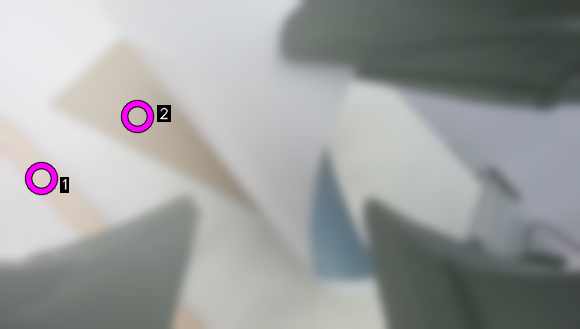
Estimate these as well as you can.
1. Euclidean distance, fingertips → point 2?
27.1 cm
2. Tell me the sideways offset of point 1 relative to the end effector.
Left: 22.0 cm
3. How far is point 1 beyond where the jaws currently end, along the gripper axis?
7.7 cm
